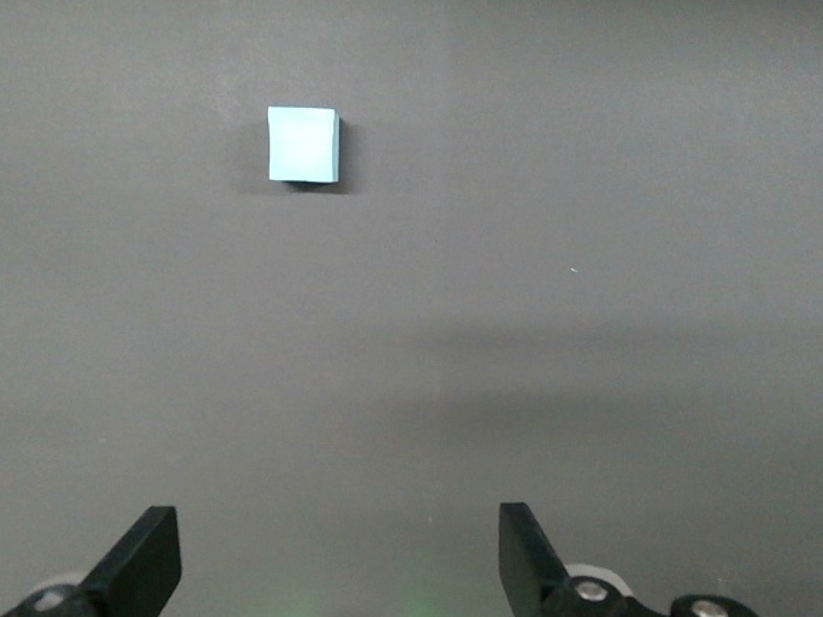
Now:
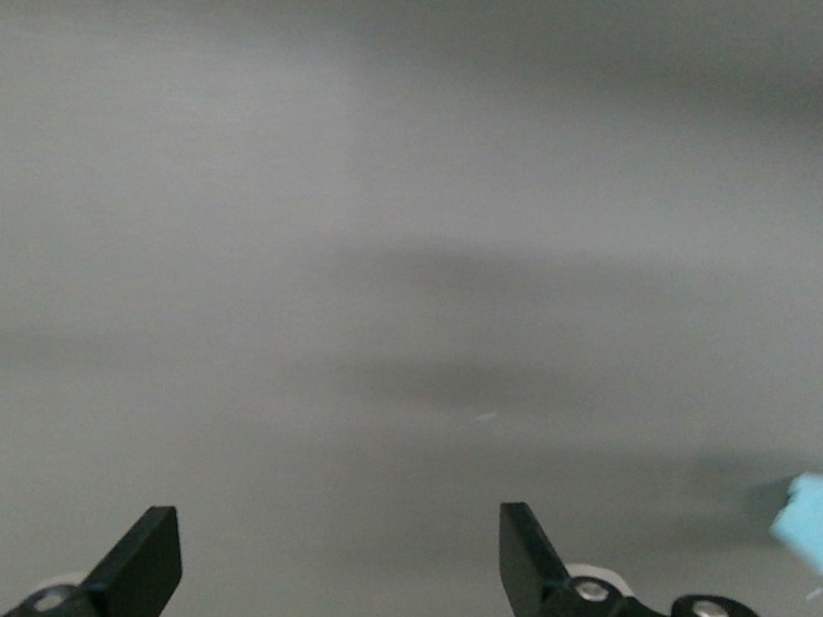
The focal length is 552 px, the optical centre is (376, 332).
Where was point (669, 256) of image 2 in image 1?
[720, 112]
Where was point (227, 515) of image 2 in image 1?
[362, 377]
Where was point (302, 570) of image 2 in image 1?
[426, 425]
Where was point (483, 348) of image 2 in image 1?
[568, 208]
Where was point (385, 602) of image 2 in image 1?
[498, 452]
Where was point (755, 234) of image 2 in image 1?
[795, 85]
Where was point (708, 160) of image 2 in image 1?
[747, 26]
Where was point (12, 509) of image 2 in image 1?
[186, 384]
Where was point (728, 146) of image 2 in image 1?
[763, 11]
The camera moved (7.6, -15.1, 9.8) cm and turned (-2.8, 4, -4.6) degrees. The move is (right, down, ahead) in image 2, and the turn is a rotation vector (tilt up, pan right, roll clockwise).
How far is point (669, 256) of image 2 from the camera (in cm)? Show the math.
Same point in image 1: (720, 112)
Lens distortion: small
Corrected for the turn = (720, 112) rotated by (2.8, -4, 4.6) degrees = (692, 116)
Parallax in y = 116 - 256 = -140 px
Pixels from centre = 116 - 332 = -216 px
Depth = (focal length * move down - pixels from centre * move ahead) / parallax = (552 * (-15.1) - (-216) * 9.8) / (-140) = (-8335.2 - (-2116.8)) / (-140) = -6218.4 / (-140) = 44.4 cm
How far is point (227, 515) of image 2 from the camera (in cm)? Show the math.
Same point in image 1: (362, 377)
Lens distortion: small
Corrected for the turn = (362, 377) rotated by (2.8, -4, 4.6) degrees = (321, 347)
Parallax in y = 347 - 515 = -168 px
Pixels from centre = 347 - 332 = 15 px
Depth = (focal length * move down - pixels from centre * move ahead) / parallax = (552 * (-15.1) - 15 * 9.8) / (-168) = (-8335.2 - 147) / (-168) = -8482.2 / (-168) = 50.5 cm
